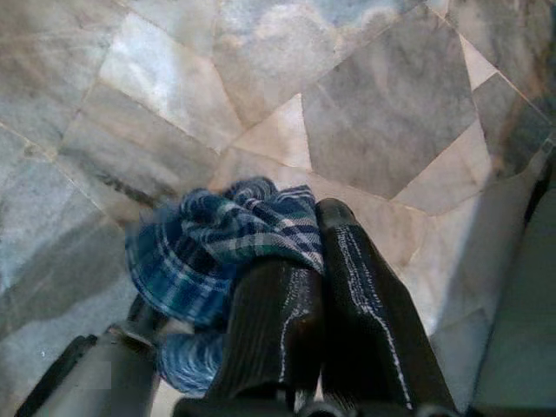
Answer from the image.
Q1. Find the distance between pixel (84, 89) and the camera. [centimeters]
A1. Close to 63.6 cm.

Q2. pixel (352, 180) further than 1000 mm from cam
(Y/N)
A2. N

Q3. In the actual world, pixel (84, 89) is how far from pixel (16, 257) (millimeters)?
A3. 313 mm or so.

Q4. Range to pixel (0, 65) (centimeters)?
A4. I'd say 60.5 cm.

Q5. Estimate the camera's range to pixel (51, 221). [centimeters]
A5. Around 60.3 cm.

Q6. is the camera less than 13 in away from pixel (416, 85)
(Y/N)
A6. N

